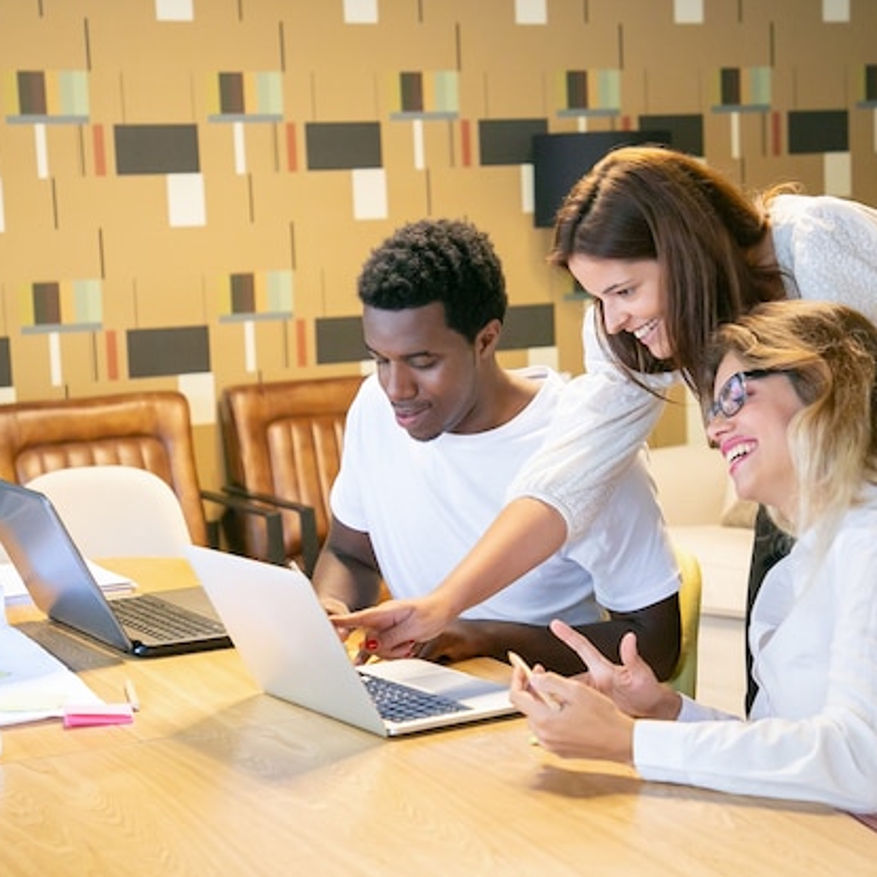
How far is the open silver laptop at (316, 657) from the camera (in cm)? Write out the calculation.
Edge pixels: (185, 547), (496, 717)
Physical size ≈ 40.5 cm
Size in pixels = √((496 - 185)² + (717 - 547)²) = 354 px
Focal length ≈ 1730 px
Distance = focal length × physical size / size in pixels = 1730 × 40.5 / 354 = 197.9 cm
